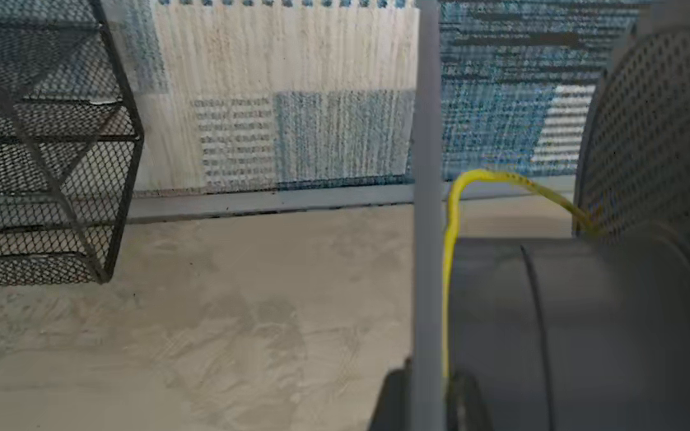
Operator: camera distance: the spot at pixel (137, 145) less than the spot at pixel (2, 23)?
(a) No (b) Yes
Robot: a
Operator: So how far away from us is the spot at pixel (583, 87) in this picture?
(a) 0.248 metres (b) 0.121 metres (c) 0.511 metres (d) 1.053 metres
Robot: c
Operator: What's the camera depth reading for the spot at pixel (342, 273)?
(a) 0.801 metres (b) 0.519 metres (c) 1.904 metres (d) 1.235 metres
Robot: b
Operator: Which of the spot at pixel (222, 34) or the spot at pixel (325, 141) is the shorter distance from the camera?
(a) the spot at pixel (222, 34) (b) the spot at pixel (325, 141)
Robot: a
Operator: At what distance from the camera does the spot at pixel (228, 219) appear?
(a) 0.298 metres (b) 1.009 metres (c) 0.548 metres
Robot: c
